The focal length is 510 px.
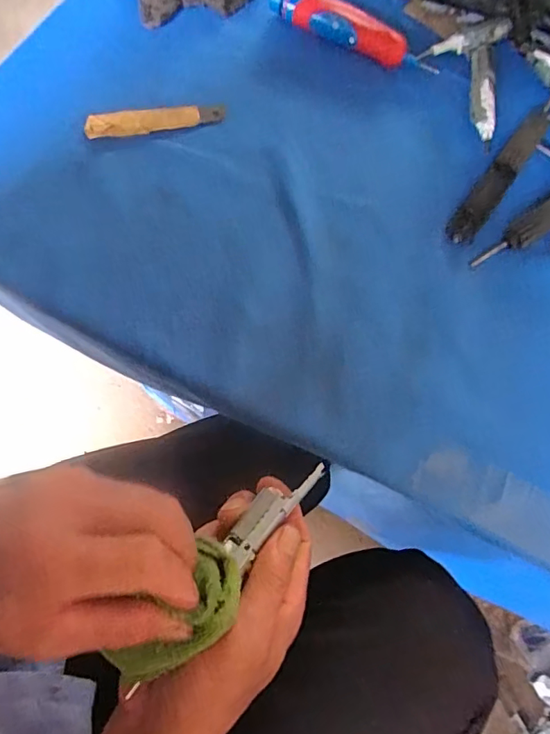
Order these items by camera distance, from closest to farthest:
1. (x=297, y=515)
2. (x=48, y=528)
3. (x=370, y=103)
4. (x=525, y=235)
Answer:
(x=48, y=528) → (x=297, y=515) → (x=525, y=235) → (x=370, y=103)

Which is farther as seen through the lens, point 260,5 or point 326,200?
point 260,5

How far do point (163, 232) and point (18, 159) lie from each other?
13.5cm

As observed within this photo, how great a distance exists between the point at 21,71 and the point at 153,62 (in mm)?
110

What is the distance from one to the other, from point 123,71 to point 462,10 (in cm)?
31.2

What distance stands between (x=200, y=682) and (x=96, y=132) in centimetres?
40.1

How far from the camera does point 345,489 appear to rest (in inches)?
25.96

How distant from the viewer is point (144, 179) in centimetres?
41.6

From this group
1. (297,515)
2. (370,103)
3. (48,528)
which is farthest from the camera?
(370,103)

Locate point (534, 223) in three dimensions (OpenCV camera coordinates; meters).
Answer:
(0.199, -0.110, 0.393)

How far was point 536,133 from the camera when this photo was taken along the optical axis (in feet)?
1.346

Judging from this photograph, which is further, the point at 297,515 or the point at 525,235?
the point at 525,235

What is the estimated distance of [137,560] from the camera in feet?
0.693

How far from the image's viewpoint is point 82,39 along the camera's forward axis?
0.462 meters

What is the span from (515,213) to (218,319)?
0.245 metres

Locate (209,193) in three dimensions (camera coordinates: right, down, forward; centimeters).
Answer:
(-5.2, -13.8, 41.4)

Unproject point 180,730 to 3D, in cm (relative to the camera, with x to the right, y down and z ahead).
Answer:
(-4.5, 17.4, 24.4)

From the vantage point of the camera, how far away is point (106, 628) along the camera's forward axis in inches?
9.03

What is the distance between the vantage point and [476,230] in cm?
39.7

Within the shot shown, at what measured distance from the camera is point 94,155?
42.5 centimetres

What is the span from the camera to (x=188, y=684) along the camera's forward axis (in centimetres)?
25.0

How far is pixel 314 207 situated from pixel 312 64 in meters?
0.142
